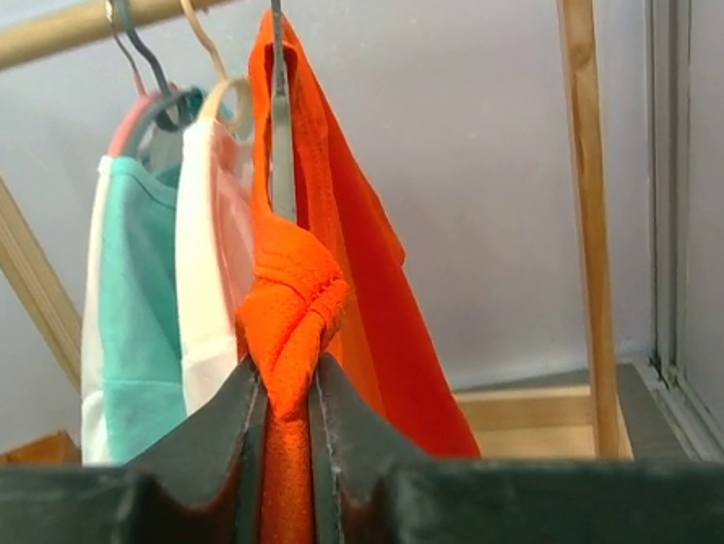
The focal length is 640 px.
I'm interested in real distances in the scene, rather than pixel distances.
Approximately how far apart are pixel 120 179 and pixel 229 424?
1.029 feet

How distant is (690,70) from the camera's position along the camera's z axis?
26.42 inches

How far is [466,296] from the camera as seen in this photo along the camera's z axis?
2.749 feet

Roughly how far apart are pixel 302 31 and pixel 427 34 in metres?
0.132

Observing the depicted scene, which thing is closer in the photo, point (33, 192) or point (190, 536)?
point (190, 536)

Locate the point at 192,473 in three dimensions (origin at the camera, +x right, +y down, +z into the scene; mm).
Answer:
(-20, 24, 74)

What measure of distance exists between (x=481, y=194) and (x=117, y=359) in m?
0.527

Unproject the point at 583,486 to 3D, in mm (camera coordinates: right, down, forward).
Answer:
(11, 11, 34)

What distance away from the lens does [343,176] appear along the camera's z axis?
8.88 inches

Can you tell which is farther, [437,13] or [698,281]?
[698,281]

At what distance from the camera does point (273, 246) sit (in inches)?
5.36

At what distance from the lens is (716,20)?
604mm

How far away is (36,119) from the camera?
0.724 metres

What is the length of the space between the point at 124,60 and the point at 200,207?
1.460 feet

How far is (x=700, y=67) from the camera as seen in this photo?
0.651 metres

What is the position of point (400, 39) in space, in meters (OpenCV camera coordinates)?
(0.039, -0.246, 0.687)

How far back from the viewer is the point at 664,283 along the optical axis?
80.3 cm

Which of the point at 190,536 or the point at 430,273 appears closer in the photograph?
the point at 190,536

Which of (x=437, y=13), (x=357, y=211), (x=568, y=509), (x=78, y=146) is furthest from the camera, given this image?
(x=78, y=146)

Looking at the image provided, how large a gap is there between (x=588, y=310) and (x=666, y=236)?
310mm

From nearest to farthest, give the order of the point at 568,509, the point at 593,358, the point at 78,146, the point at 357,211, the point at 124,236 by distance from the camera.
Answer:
the point at 568,509, the point at 357,211, the point at 124,236, the point at 593,358, the point at 78,146

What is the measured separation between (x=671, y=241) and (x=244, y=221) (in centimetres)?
58.4

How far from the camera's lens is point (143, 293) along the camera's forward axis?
1.194ft
